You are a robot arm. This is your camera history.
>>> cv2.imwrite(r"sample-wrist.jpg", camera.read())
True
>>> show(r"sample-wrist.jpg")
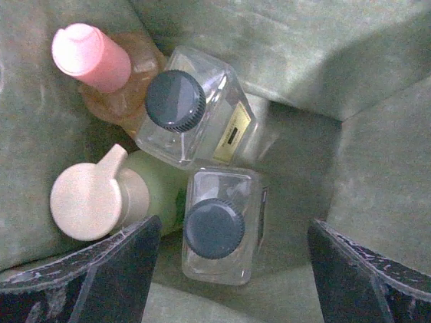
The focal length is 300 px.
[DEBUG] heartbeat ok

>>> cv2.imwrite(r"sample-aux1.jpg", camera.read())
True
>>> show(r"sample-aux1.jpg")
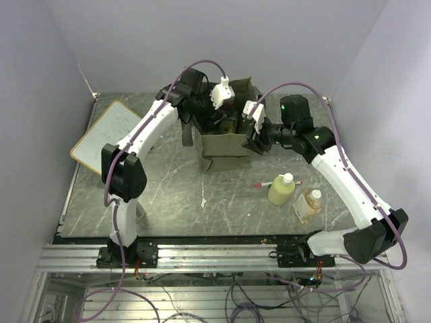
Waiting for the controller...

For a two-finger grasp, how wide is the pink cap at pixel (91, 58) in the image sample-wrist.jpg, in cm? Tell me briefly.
2.9 cm or so.

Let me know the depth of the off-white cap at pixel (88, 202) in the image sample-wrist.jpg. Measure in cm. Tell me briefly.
Looks like 18.3 cm.

